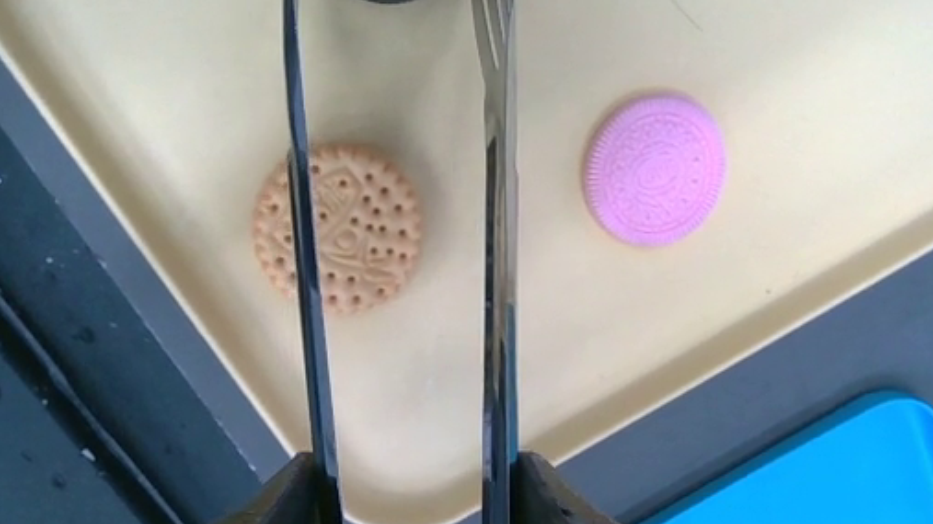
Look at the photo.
**If the robot was trying to centre the pink cookie, did its aim overshoot to the right?**
no

**Suppose the photo fades out column by column, beginning on the left. Is the pink cookie gone before the middle of the picture?**
no

